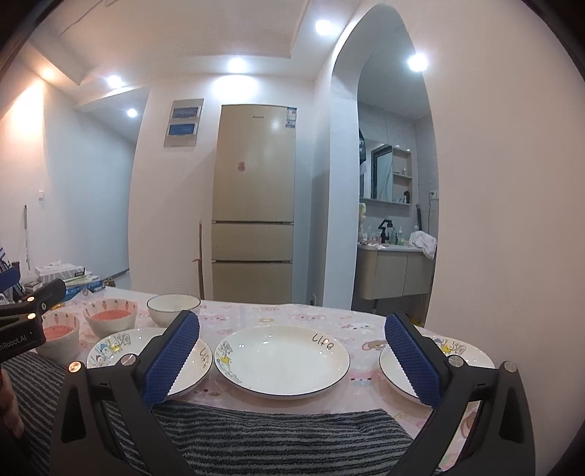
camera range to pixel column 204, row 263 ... 164 cm
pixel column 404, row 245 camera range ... 204 cm
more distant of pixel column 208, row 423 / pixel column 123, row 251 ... pixel column 123, row 251
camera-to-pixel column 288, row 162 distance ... 139 cm
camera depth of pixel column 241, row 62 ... 154 cm
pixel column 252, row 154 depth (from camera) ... 134 cm
